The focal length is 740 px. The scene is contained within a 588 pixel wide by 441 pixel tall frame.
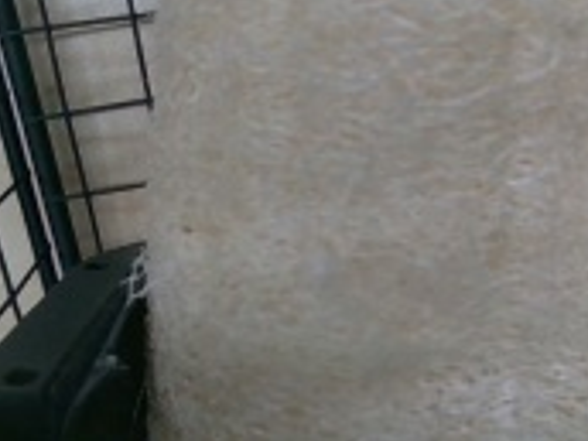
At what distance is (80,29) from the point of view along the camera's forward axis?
0.12m

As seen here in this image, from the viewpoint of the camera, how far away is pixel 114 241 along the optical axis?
13.0 cm

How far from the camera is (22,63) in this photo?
11.8 cm

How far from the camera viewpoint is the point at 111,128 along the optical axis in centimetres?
12.4

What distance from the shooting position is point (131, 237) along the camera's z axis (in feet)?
0.42

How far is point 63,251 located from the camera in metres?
0.13

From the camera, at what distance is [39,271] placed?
12.9 centimetres

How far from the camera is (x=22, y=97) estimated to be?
0.389 ft
